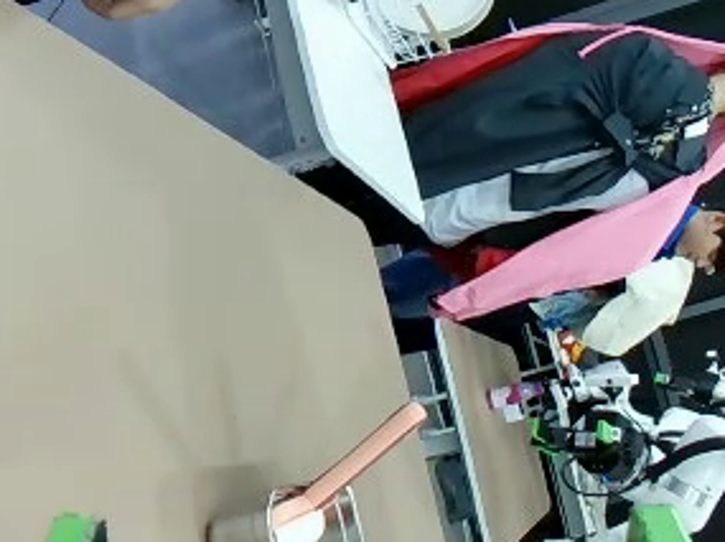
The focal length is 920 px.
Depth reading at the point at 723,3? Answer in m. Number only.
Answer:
4.76
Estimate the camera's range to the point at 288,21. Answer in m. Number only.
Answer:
1.32
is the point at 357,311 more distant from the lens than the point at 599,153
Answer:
No.
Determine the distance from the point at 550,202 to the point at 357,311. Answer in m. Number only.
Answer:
1.08
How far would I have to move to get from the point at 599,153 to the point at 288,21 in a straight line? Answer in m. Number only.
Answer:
0.98
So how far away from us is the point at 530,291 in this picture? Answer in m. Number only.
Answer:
2.18
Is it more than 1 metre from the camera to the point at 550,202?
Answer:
Yes.
